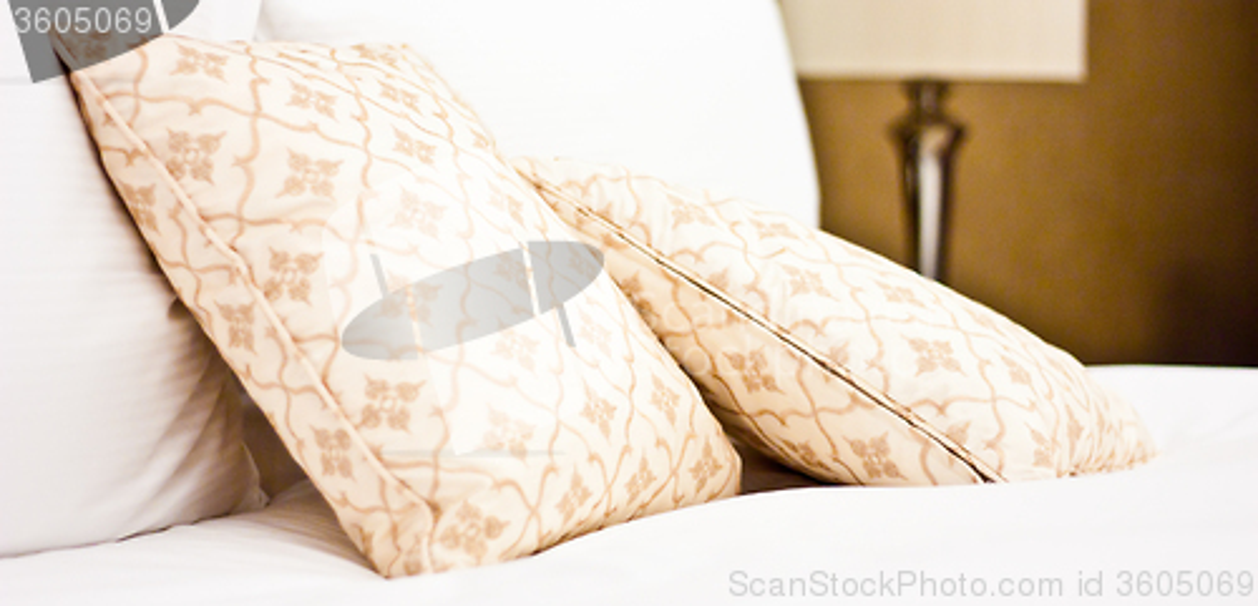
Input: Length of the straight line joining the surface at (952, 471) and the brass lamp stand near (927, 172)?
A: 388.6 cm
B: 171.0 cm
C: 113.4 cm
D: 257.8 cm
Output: C
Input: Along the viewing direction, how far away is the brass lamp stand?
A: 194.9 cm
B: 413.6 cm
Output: A
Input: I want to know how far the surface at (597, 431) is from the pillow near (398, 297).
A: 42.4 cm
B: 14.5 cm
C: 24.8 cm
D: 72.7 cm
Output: B
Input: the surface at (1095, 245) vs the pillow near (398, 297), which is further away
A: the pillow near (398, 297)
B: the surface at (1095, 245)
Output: B
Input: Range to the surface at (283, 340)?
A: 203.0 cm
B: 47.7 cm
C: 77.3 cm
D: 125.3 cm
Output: C
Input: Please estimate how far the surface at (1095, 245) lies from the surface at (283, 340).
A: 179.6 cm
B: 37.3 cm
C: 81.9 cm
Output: A
